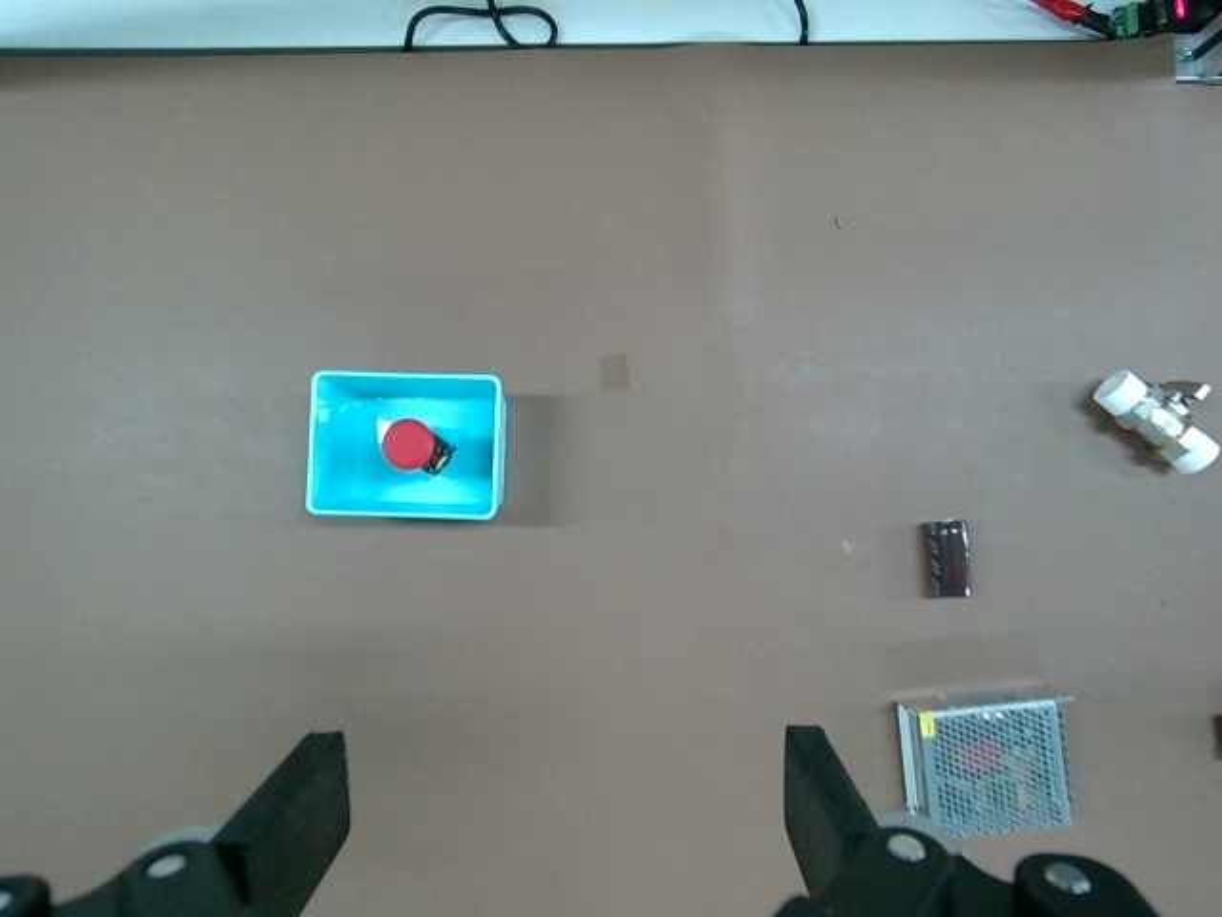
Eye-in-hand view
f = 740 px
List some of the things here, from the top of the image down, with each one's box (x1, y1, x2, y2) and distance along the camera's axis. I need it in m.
blue plastic tray: [306, 371, 506, 522]; 0.613 m
white plastic valve: [1094, 371, 1222, 474]; 0.586 m
metal power supply: [897, 690, 1071, 837]; 0.578 m

